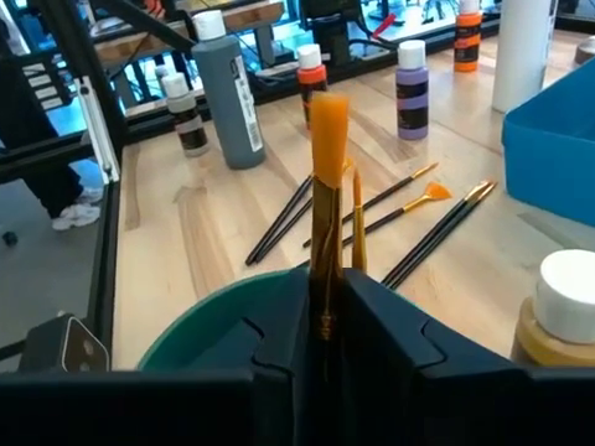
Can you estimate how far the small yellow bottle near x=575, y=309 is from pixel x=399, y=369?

101 millimeters.

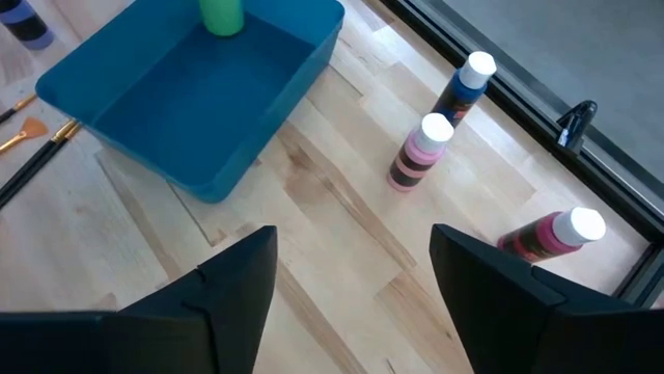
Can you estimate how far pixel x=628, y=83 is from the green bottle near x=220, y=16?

2051 millimeters.

